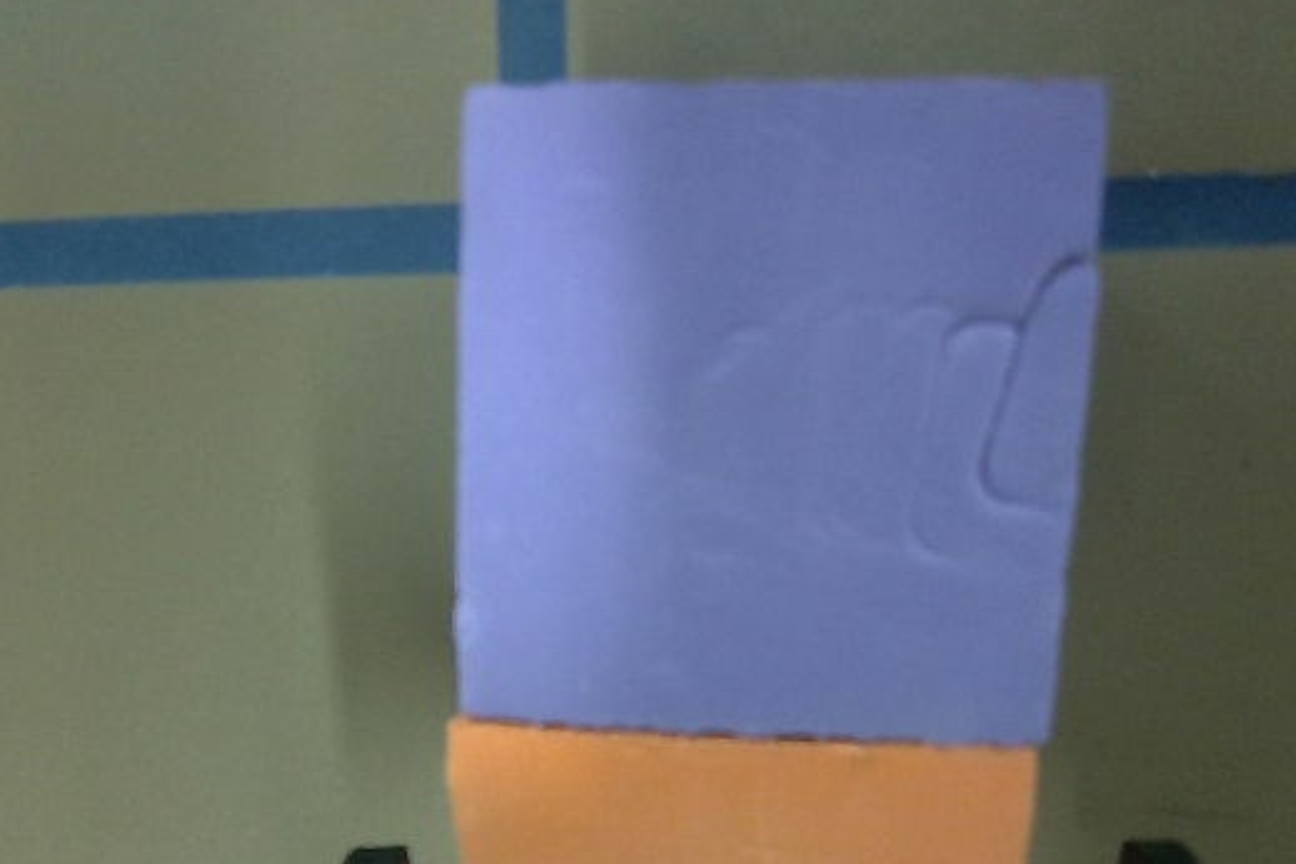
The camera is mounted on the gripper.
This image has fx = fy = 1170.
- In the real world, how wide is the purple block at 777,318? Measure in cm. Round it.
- Best guess: 6 cm.
